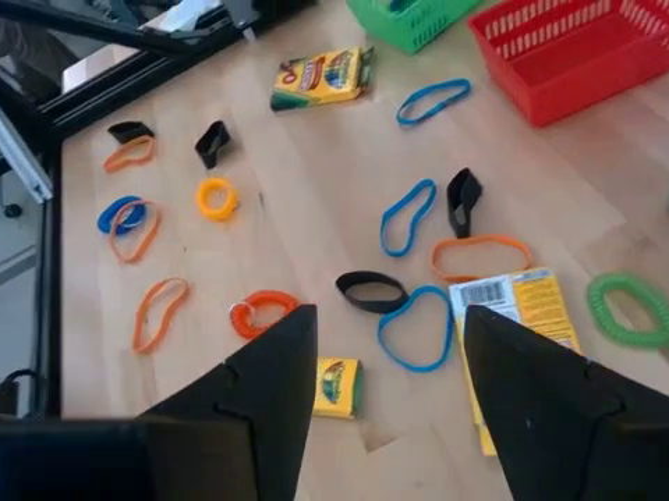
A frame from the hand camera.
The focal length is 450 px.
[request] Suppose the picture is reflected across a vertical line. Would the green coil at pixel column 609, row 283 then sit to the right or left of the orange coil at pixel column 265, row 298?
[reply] left
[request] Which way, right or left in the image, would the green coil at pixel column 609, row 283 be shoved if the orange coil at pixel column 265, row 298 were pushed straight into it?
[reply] right
